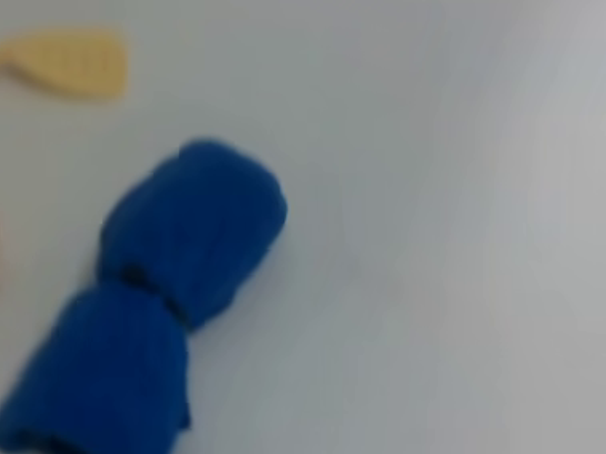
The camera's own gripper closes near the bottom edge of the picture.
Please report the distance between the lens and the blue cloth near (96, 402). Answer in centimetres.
37.1 cm
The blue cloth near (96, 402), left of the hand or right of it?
left
